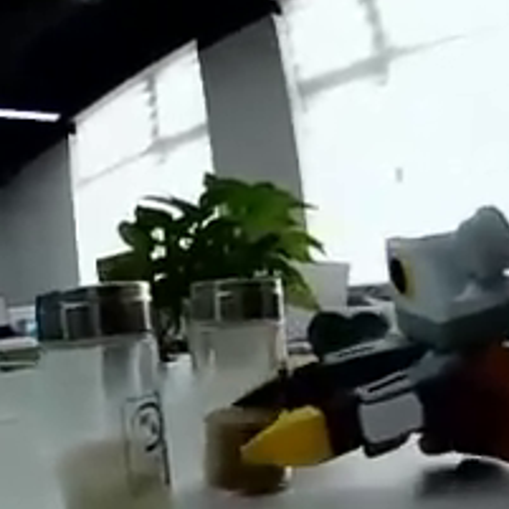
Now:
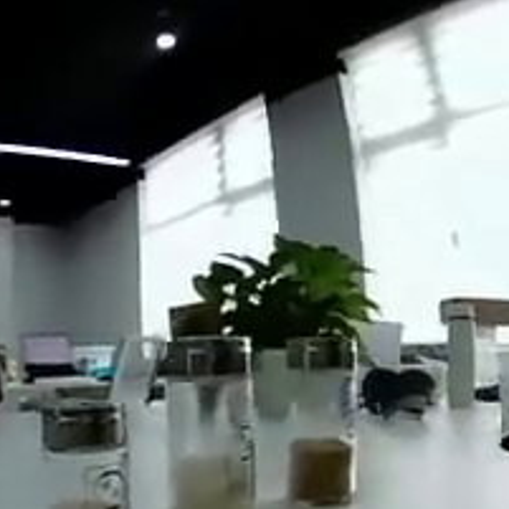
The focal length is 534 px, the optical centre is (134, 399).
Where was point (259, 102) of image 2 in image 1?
[191, 48]
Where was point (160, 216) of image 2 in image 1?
[93, 169]
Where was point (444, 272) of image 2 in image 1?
[388, 208]
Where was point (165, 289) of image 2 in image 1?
[98, 242]
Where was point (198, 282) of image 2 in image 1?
[124, 229]
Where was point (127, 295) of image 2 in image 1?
[64, 250]
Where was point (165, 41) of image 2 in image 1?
out of view
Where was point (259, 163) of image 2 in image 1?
[193, 108]
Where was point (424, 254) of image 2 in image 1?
[367, 191]
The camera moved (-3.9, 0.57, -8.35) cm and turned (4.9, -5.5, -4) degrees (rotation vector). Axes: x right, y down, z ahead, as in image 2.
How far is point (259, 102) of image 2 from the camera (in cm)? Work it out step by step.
Match in image 1: (191, 48)
Lens distortion: too large to triangulate
Estimated depth ≈ 318.0 cm
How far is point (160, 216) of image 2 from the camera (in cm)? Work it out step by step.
Match in image 1: (93, 169)
Lens distortion: too large to triangulate
Estimated depth ≈ 434.0 cm
